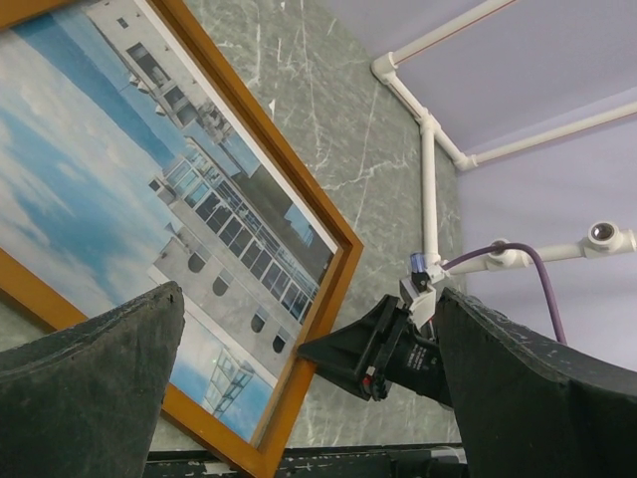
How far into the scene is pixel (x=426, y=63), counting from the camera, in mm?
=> 857 millimetres
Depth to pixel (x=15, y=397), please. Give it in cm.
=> 6.9 centimetres
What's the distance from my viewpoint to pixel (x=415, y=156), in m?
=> 0.895 metres
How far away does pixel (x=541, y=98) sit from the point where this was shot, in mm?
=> 931 millimetres
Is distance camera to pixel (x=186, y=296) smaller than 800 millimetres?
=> Yes
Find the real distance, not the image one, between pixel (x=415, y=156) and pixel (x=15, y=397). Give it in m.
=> 0.886 metres
